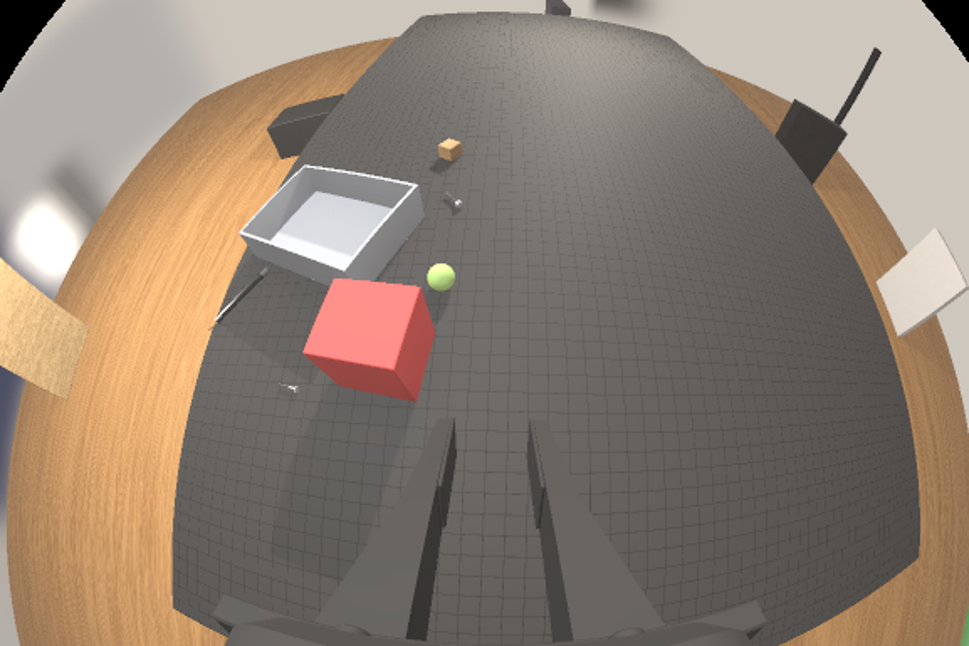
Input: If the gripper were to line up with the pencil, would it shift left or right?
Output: left
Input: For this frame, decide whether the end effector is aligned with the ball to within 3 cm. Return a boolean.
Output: false
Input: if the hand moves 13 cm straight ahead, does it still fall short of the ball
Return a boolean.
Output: true
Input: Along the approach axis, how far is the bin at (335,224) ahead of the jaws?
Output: 35.4 cm
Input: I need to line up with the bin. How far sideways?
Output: left 21.2 cm
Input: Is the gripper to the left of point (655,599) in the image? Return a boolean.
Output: true
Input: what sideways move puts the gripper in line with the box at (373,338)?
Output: left 9.1 cm
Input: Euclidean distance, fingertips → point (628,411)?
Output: 24.0 cm
